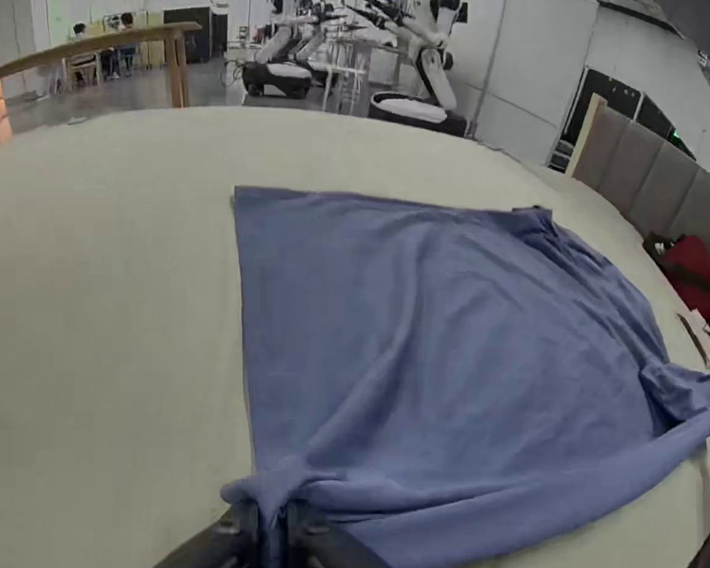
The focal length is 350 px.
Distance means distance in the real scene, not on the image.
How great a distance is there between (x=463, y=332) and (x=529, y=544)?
16.3 centimetres

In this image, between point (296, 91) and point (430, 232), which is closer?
point (430, 232)

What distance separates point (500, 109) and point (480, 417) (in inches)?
138.63

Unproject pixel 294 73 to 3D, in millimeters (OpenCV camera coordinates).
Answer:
(-482, -2219, 3208)

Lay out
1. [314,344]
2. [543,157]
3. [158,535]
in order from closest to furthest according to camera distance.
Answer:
[158,535]
[314,344]
[543,157]

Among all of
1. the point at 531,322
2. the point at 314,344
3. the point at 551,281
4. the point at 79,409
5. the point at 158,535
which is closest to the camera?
the point at 158,535

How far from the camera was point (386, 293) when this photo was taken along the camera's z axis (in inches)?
11.98

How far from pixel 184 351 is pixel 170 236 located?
16.7cm

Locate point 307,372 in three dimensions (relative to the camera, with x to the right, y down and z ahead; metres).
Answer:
(-0.032, 0.061, 0.234)

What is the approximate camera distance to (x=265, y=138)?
0.653m

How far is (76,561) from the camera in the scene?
9.6 centimetres

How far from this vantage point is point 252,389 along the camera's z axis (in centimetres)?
21.3

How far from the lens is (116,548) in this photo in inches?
4.36

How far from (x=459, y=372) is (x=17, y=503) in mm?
311

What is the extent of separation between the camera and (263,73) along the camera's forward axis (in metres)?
3.082

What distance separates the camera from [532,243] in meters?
0.496

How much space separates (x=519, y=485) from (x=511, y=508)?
0.060ft

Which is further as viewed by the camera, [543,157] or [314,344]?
[543,157]

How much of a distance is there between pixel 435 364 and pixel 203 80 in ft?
18.280

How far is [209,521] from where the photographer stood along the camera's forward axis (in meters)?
0.140

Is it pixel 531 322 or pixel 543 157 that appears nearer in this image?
pixel 531 322

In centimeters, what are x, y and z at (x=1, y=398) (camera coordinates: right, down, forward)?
(-25.3, 7.1, 14.7)

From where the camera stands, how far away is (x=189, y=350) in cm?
22.6
